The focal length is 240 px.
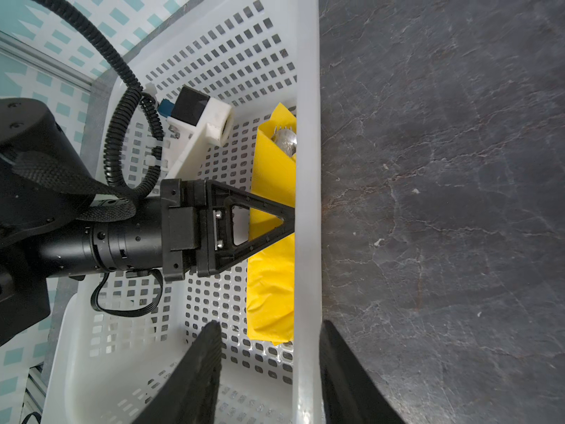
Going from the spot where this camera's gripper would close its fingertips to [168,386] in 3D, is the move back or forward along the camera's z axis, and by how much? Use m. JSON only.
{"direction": "back", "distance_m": 0.032}

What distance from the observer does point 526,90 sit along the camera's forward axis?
0.546 feet

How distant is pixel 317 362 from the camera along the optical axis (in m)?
0.108

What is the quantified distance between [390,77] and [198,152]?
0.584ft

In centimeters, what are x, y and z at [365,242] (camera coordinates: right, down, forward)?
(6.9, 2.4, 20.5)

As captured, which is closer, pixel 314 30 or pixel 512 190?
pixel 314 30

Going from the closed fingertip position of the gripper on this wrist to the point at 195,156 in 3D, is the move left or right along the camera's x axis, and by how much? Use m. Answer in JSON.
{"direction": "left", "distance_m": 0.064}

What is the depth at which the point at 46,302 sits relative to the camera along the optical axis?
0.166 m

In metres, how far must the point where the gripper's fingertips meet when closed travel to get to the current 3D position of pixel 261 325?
0.126

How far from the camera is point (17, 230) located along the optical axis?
13.5 centimetres

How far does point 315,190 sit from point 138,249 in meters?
0.136

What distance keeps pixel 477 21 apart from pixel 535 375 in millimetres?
227

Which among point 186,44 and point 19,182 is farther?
point 186,44

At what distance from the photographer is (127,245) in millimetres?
167

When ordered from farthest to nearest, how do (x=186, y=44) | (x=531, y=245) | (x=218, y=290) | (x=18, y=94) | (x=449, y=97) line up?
(x=18, y=94), (x=218, y=290), (x=186, y=44), (x=449, y=97), (x=531, y=245)

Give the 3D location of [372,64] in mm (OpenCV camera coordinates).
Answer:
(83, -129, 222)

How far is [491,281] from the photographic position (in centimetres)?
16.4

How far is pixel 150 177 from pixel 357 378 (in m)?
0.177

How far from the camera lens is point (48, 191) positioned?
0.131 metres

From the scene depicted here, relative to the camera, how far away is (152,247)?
16.8cm

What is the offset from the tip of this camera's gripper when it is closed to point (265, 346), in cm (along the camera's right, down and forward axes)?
(-1.1, 7.7, 14.2)

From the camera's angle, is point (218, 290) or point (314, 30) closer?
point (314, 30)

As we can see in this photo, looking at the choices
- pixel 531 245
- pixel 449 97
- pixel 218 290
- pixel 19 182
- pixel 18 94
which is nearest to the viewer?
pixel 19 182

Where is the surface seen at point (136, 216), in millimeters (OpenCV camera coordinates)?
(-107, 3, 168)

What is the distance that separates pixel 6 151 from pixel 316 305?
0.556 ft

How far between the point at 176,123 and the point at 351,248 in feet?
0.567

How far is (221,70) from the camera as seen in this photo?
9.36 inches
